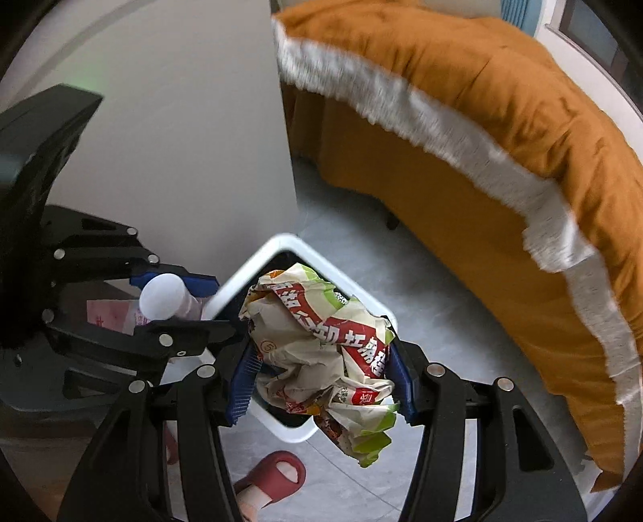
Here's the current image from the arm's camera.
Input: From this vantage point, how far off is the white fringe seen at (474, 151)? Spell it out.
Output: two hundred seventy millimetres
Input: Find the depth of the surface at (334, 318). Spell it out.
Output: eighty-two millimetres
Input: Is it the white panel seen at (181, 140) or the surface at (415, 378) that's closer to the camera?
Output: the surface at (415, 378)
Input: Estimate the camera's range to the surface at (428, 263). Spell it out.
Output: six hundred forty-three millimetres
